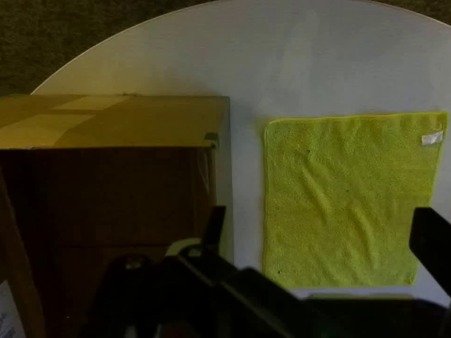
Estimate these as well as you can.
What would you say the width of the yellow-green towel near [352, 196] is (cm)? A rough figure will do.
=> That'd be about 31 centimeters.
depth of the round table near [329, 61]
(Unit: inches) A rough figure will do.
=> Its depth is about 22 inches.
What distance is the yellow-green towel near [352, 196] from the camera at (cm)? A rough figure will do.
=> Around 64 centimeters.
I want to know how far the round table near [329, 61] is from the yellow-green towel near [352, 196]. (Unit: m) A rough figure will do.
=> Straight line: 0.25 meters.
